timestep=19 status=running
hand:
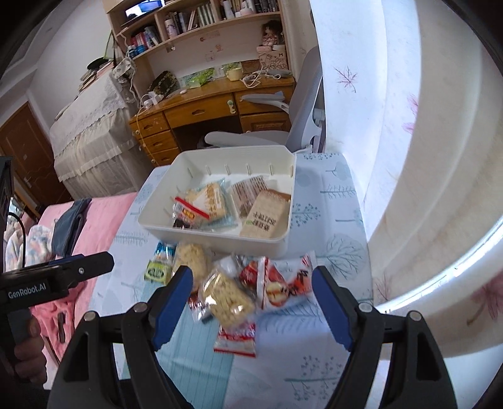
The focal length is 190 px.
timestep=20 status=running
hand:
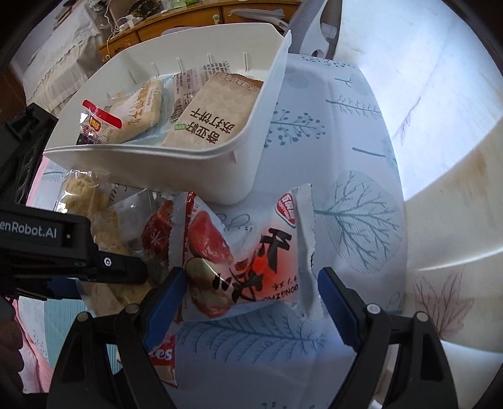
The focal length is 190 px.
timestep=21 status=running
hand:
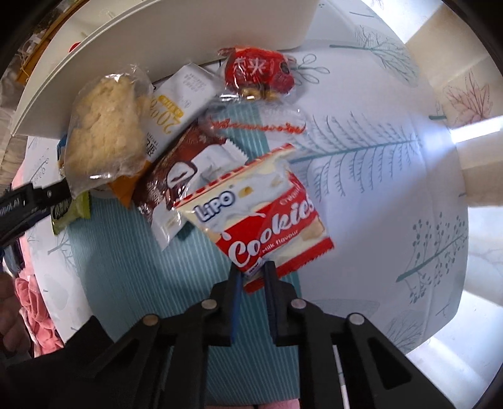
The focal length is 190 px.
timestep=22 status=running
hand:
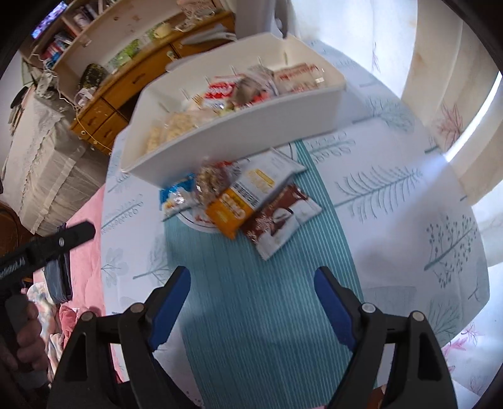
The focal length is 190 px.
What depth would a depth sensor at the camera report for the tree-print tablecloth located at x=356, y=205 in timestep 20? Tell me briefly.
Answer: Looks like 16.1cm.
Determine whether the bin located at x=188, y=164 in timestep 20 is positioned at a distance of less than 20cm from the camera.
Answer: yes
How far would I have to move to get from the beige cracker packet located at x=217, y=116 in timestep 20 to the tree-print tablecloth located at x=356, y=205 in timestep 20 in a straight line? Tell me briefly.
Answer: Around 15.0cm, point to point.
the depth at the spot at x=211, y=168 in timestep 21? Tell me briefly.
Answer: The depth is 11.3cm.
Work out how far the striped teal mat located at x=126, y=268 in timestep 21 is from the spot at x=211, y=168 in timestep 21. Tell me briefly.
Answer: Around 11.4cm.
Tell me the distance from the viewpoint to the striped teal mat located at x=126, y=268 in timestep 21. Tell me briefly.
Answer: Estimated at 13.6cm.
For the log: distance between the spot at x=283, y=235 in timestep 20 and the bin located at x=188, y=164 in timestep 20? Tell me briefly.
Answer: It's about 6.8cm.
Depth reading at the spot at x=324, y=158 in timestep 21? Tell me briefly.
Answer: 12.4cm, roughly.
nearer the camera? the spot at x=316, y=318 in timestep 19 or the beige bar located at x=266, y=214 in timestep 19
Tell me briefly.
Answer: The nearer one is the spot at x=316, y=318 in timestep 19.
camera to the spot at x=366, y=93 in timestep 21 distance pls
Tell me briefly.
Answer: Somewhere near 11.8cm.
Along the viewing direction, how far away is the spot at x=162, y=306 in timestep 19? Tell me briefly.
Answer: Roughly 7.6cm from the viewpoint.
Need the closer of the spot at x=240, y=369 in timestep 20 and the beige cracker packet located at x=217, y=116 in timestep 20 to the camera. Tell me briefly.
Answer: The spot at x=240, y=369 in timestep 20 is the nearer one.
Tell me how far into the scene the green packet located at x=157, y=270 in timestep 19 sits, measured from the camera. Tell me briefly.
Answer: 35.7cm, roughly.
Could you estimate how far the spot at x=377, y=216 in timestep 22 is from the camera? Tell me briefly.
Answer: The depth is 18.8cm.
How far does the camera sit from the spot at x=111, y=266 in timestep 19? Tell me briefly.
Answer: Depth: 13.2cm.
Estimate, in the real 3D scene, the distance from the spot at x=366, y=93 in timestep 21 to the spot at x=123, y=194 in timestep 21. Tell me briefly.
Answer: The distance is about 21.4cm.
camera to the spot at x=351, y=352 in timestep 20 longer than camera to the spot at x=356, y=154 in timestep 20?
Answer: no
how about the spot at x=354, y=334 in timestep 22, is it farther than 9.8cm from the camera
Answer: no
